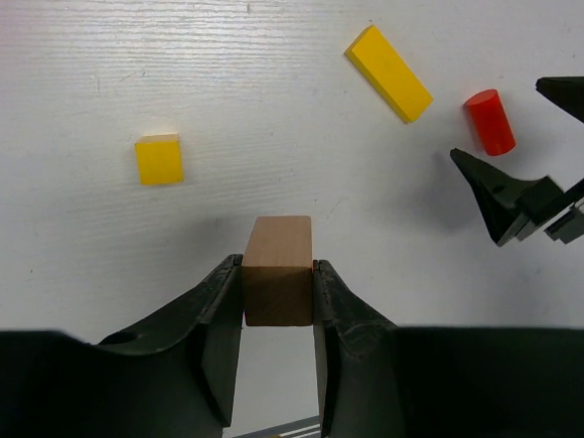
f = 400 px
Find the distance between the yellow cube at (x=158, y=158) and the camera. roughly 230 millimetres
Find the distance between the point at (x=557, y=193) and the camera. roughly 191 millimetres
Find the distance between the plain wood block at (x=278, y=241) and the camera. roughly 153 millimetres
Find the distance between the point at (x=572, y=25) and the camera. roughly 337 millimetres
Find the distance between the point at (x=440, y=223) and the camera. roughly 353 millimetres
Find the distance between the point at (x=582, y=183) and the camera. roughly 192 millimetres
